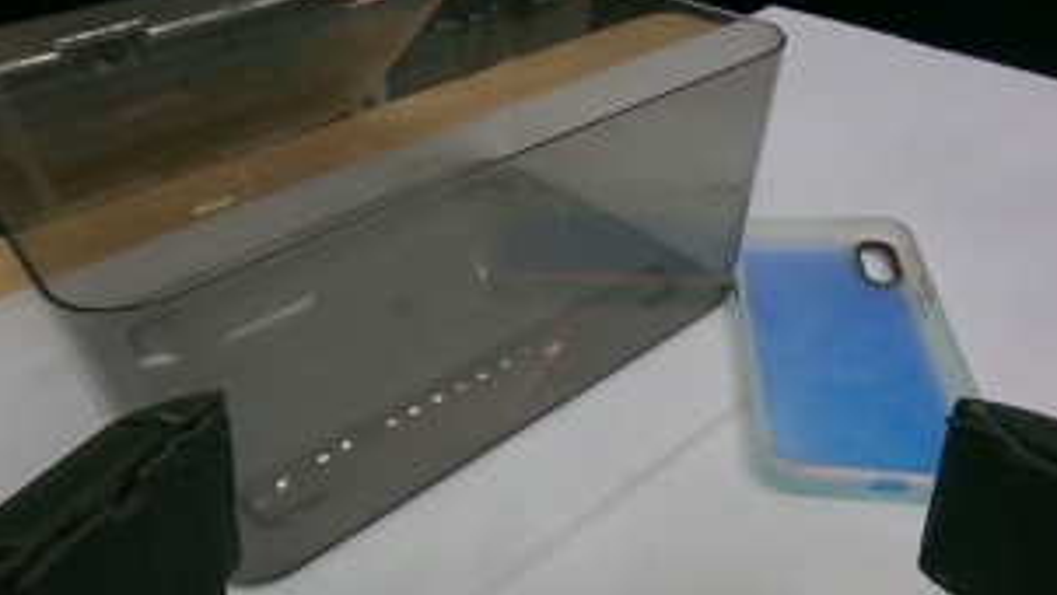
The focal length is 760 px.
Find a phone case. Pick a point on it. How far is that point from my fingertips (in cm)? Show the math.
Where the fingertips would meet: at (575, 453), depth ≈ 11.4 cm
Phone case: at (859, 376), depth ≈ 26.9 cm
Ahead = object depth − fingertip depth = 26.9 − 11.4 = 15.5 cm
Right of the fingertips ≈ 11.4 cm
Down from the fingertips ≈ -1.7 cm
Distance = √(ahead² + right² + down²) = √(15.5² + 11.4² + (-1.7)²) = 19.3 cm
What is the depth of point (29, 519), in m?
0.065
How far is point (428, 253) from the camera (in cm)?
18.4
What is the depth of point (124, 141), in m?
0.283
